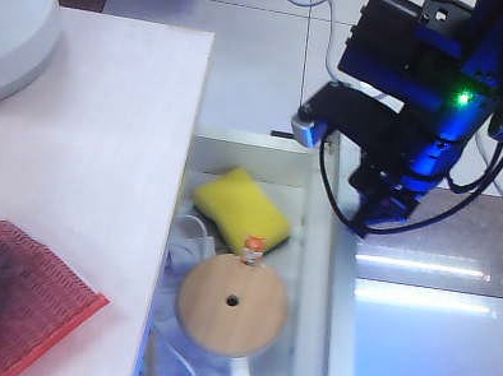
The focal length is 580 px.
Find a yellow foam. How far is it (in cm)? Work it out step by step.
Location: (234, 202)
Edges: (219, 231), (264, 193)
Apparent size = √((264 − 219)² + (231 − 193)²) = 59 px
Actual size ≈ 6.9 cm
Depth = focal length × actual size ÷ apparent size = 580 × 6.9 ÷ 59 = 67.8 cm
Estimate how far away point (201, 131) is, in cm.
66.7
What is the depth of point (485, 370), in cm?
126.6
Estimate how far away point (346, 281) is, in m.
0.507
